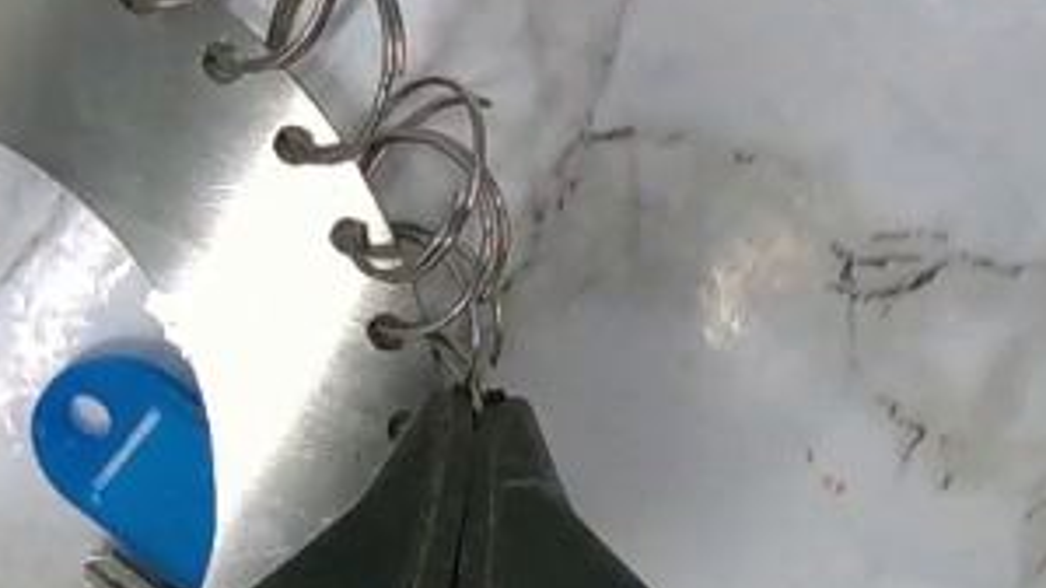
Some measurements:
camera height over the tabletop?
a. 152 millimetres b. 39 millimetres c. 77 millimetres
a
